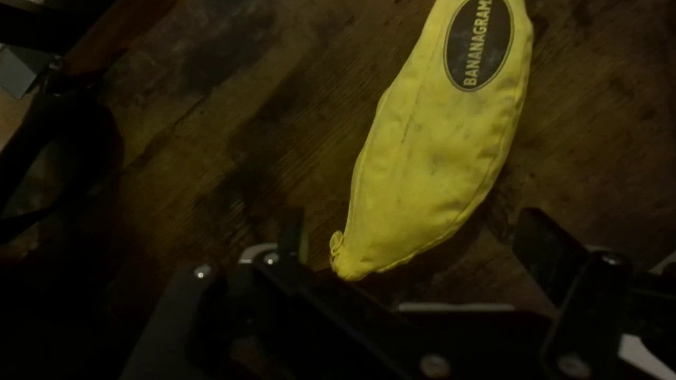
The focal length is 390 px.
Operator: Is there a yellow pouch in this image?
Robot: Yes
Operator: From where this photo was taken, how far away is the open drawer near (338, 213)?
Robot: I can't see the open drawer here.
